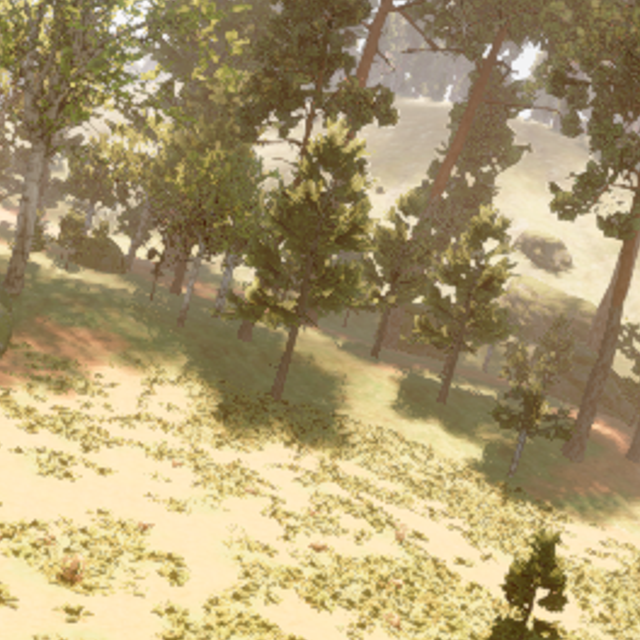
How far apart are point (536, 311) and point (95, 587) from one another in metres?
57.6

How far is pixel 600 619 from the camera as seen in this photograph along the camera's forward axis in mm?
25692

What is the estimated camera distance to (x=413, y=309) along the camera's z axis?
60885 mm

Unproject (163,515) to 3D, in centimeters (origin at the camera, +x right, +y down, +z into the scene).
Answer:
(-487, 603, 2481)

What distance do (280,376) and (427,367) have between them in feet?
57.2

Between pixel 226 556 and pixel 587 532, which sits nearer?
pixel 226 556

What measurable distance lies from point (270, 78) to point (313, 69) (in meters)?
2.41

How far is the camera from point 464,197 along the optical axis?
6228 cm

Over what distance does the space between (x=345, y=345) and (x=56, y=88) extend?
2567 centimetres

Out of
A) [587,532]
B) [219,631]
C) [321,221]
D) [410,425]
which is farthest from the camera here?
[410,425]

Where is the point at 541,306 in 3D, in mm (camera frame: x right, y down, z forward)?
(20416, -1415, 70772)

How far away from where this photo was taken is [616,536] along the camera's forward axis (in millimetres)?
35520

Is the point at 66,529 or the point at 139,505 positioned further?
the point at 139,505

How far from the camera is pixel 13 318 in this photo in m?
38.7

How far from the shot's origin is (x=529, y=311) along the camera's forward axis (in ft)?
232

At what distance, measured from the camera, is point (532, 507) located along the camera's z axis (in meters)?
36.7

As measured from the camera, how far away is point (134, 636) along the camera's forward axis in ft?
58.1

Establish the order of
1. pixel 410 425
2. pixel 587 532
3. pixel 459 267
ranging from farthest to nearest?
1. pixel 459 267
2. pixel 410 425
3. pixel 587 532

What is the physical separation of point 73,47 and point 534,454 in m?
32.4

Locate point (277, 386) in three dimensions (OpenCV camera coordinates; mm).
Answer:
(-2095, 3235, 39332)

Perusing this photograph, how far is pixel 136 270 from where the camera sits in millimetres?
63373

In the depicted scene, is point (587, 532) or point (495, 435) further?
point (495, 435)

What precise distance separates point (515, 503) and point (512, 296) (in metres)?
37.4
